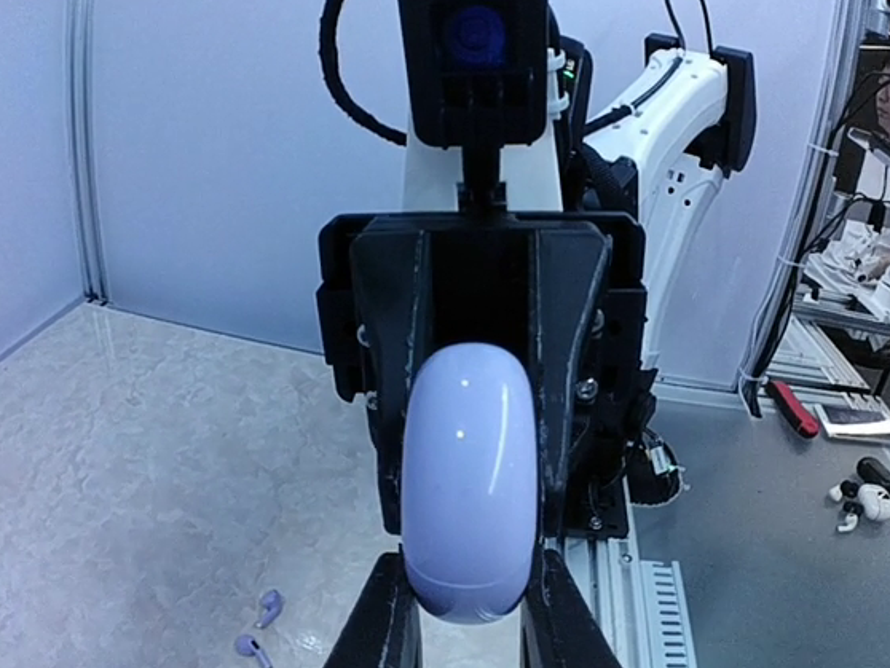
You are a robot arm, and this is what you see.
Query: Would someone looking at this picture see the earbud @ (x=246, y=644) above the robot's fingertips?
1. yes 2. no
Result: 2
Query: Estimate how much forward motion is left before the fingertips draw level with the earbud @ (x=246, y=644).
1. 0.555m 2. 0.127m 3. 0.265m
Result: 2
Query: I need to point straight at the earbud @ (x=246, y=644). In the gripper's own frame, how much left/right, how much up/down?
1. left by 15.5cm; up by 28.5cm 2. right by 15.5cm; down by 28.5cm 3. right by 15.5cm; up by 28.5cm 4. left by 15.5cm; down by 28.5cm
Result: 4
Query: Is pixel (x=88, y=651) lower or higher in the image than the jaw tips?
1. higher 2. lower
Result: 2
